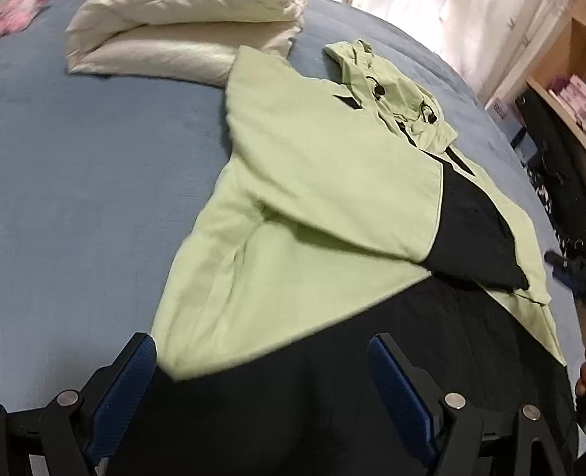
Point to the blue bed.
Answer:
[15,195]

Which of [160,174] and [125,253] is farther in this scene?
[160,174]

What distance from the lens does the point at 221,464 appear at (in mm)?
117

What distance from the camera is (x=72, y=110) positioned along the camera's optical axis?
0.735ft

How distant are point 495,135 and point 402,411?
92.7 centimetres

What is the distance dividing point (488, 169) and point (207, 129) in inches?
22.09

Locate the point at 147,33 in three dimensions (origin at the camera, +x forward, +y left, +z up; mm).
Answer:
(257, 157, 240)

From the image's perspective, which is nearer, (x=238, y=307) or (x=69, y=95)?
(x=238, y=307)

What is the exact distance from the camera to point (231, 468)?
0.384ft

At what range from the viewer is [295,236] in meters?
0.220

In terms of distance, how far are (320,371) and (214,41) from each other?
346mm

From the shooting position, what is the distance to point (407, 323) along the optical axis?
8.58 inches

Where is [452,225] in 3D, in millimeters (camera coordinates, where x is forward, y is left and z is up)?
(308, -182, 16)

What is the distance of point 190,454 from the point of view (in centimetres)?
11.4

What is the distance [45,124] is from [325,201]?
0.277 metres

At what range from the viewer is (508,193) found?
515 millimetres

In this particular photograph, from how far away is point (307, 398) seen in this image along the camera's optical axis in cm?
15.5

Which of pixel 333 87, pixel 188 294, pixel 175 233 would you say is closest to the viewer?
pixel 188 294

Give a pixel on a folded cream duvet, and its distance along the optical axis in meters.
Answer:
(187,13), 0.243 meters

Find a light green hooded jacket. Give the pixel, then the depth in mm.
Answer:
[309,180], 247 mm
